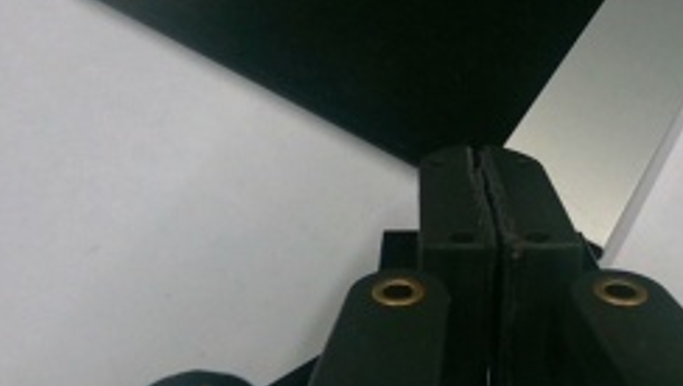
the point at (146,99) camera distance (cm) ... 15.4
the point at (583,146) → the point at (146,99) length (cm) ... 10.3
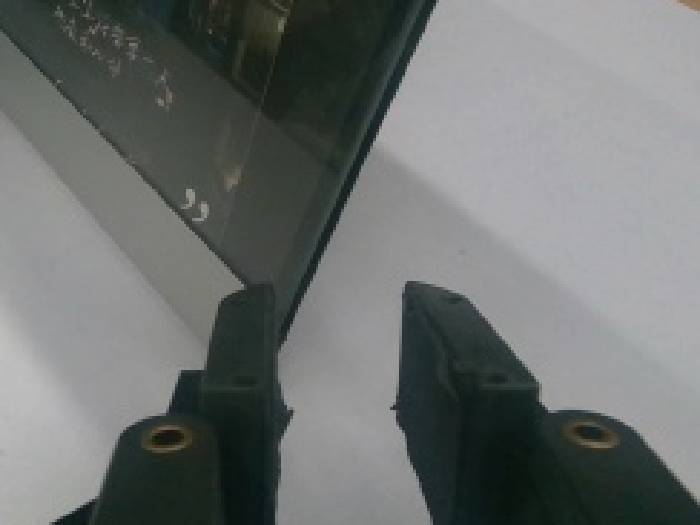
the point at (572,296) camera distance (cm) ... 20.6
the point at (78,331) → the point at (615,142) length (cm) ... 21.8
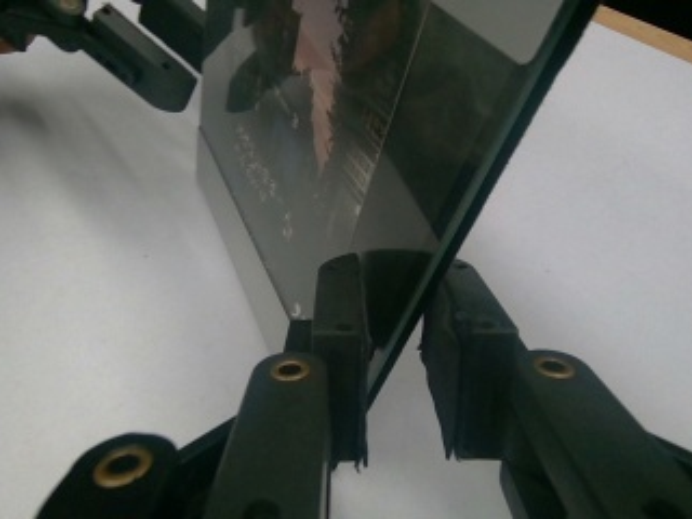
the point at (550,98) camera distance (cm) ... 29.8
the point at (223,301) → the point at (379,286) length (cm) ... 11.2
